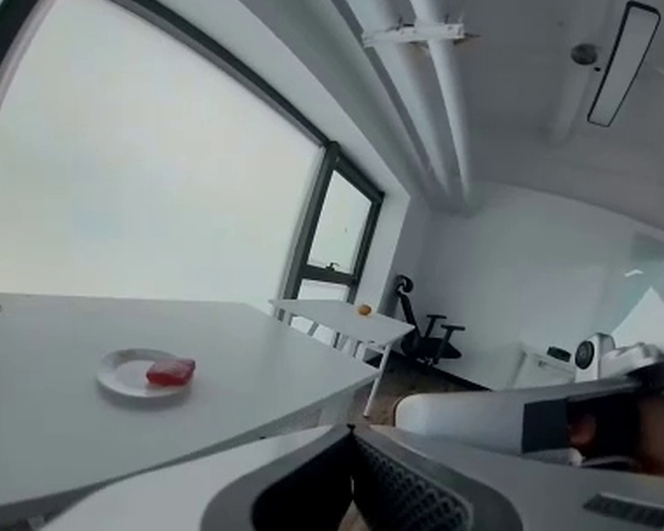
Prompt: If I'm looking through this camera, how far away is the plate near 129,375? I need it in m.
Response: 0.33

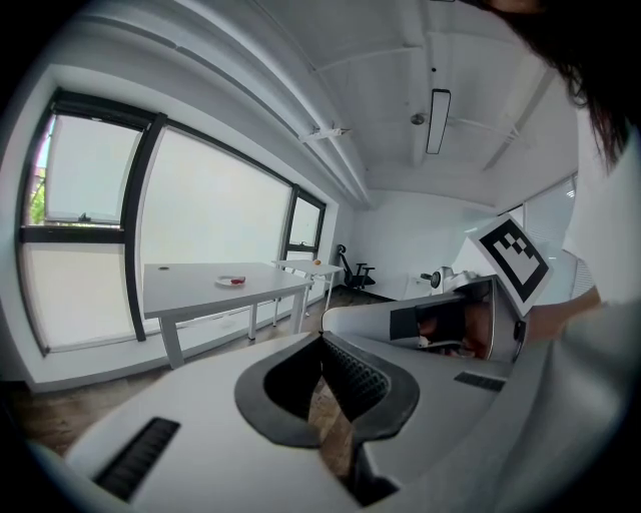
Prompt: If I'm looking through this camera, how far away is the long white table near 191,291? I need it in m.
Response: 0.47

